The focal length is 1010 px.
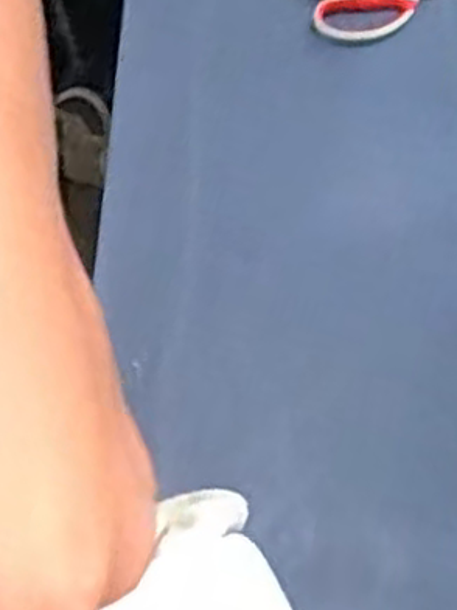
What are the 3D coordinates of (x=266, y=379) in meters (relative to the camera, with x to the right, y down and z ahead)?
(0.026, 0.051, 0.722)

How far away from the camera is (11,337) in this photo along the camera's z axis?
0.620ft

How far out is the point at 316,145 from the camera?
2.711 ft

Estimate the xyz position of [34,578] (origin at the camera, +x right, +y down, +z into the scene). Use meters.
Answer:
(-0.032, 0.045, 0.174)

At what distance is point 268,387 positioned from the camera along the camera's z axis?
720 millimetres

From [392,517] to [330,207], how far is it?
0.779 ft

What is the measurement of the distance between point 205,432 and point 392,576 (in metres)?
0.148

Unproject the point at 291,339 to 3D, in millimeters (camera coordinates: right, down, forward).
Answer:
(45, 23, 734)

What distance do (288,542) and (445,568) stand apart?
9.9cm

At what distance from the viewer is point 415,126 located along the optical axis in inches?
32.49

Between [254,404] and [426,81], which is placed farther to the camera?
[426,81]

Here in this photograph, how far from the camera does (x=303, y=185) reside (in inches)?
31.75

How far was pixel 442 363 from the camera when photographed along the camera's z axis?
0.730 metres

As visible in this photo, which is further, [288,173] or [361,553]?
[288,173]

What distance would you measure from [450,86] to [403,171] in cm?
9.0

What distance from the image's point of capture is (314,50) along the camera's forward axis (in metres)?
0.863

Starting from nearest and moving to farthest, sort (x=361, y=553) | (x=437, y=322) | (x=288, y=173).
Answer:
1. (x=361, y=553)
2. (x=437, y=322)
3. (x=288, y=173)

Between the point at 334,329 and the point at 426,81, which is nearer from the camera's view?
the point at 334,329

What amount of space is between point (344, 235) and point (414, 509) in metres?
0.206

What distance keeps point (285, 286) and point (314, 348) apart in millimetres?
54

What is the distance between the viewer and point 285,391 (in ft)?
2.354

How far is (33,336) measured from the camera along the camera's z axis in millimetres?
193

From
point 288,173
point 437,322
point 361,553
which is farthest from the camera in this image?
point 288,173
